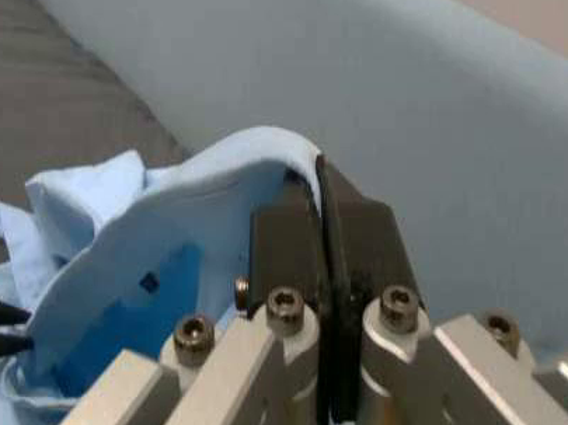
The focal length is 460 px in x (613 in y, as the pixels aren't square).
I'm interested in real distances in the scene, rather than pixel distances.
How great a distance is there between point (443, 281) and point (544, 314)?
13.2 centimetres

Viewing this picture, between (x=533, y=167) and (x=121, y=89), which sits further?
(x=121, y=89)

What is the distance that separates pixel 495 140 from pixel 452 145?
57mm

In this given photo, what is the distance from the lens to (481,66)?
2.051 feet

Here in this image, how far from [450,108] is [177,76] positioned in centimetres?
56.1

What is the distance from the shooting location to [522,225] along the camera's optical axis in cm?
61.6

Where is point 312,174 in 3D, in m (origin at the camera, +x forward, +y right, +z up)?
(0.143, 0.009, 0.009)

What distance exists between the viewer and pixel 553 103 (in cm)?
58.5

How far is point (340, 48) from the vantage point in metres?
0.734

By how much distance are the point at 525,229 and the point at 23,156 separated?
764 millimetres

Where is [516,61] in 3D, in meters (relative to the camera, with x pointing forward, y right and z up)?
(0.614, 0.310, 0.152)

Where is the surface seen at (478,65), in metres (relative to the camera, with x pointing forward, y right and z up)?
(0.627, 0.265, 0.151)

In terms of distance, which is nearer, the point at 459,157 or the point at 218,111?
the point at 459,157

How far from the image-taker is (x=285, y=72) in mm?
798

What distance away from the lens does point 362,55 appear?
2.346ft

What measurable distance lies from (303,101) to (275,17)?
0.124 m

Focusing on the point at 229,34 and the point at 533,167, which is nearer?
the point at 533,167

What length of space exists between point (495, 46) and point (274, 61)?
357 millimetres

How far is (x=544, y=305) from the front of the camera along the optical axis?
2.012ft

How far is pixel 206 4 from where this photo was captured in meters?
0.881

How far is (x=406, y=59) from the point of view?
677 millimetres
